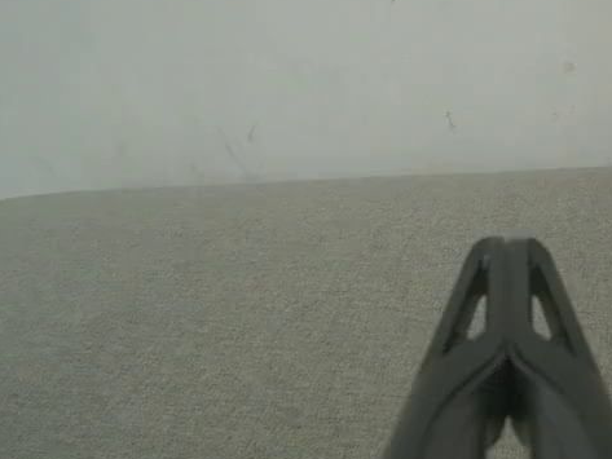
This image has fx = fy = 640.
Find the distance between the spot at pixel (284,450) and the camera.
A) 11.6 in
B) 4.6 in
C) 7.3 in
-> A
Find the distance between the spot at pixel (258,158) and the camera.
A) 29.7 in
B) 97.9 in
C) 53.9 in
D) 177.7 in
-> A
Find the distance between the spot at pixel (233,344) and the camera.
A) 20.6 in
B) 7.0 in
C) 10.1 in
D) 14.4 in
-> D
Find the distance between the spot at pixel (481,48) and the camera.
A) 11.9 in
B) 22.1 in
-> B
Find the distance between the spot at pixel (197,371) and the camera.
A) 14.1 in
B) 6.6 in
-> A
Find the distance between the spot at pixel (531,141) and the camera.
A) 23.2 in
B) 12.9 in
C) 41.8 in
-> A
